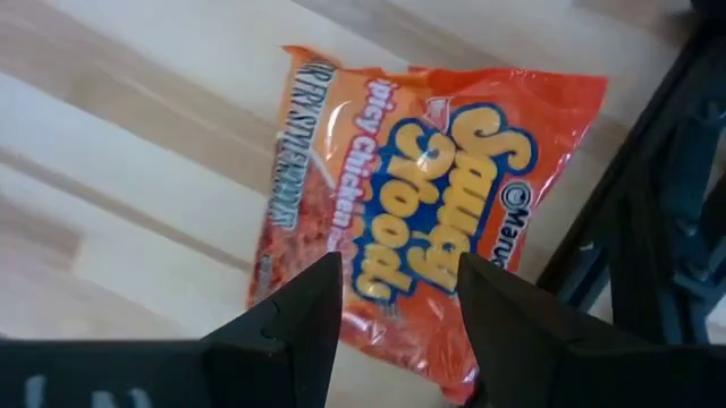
Q: Report the depth value at the red Maruchan packet located at x=425, y=198. (Unit: meters)
A: 0.14m
Q: Pixel x=110, y=224 is less than 0.09m from camera, true?
A: no
Q: Which lies at a shorter distance from the camera: pixel x=560, y=206 or pixel x=289, y=180?
A: pixel x=289, y=180
